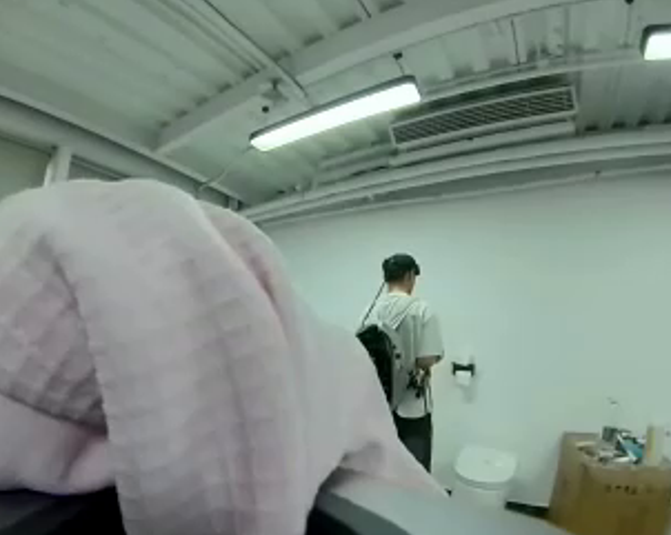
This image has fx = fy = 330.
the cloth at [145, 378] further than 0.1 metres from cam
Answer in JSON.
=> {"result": false}
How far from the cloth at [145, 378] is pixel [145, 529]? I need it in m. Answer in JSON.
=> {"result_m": 0.040}
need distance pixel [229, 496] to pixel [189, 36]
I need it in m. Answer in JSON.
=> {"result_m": 2.286}
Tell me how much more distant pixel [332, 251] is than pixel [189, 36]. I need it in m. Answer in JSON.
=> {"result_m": 1.782}
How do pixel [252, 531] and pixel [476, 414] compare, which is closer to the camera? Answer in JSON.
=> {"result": "pixel [252, 531]"}
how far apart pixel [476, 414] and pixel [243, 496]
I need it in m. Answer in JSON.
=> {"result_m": 2.986}
